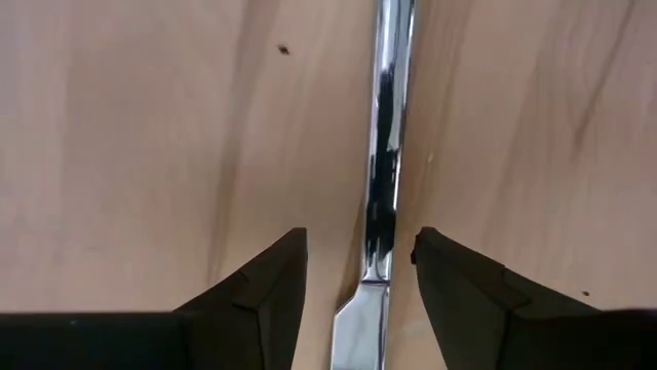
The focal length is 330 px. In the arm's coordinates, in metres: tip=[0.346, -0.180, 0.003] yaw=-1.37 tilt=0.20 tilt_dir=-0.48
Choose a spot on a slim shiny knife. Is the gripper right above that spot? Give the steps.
Slim shiny knife: pixel (382, 185)
Going straight down, the gripper lands at: (358, 240)
Error right in the image ~ 0.007 m
Error up in the image ~ 0.020 m
Image right, in the arm's axes = (cos(yaw), sin(yaw)) = (cos(-1.37), sin(-1.37)) = (0.199, -0.980)
Image up, in the arm's axes = (-sin(yaw), cos(yaw)) = (0.980, 0.199)
Move = error right * image right + error up * image up = 0.007 * (0.199, -0.980) + 0.020 * (0.980, 0.199) = (0.021, -0.003) m
Target = tip + move = (0.346, -0.180) + (0.021, -0.003) = (0.367, -0.183) m
Length of the move = sqrt(0.021**2 + (-0.003)**2) = 0.021 m
Lined up (within 0.02 m)? 0.021 >= 0.02, so no
